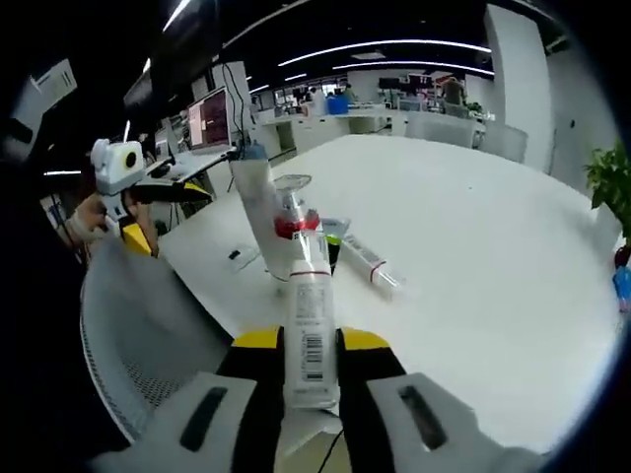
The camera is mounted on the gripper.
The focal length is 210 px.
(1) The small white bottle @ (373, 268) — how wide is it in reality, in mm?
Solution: 36 millimetres
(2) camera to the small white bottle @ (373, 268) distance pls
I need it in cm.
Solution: 26.3 centimetres
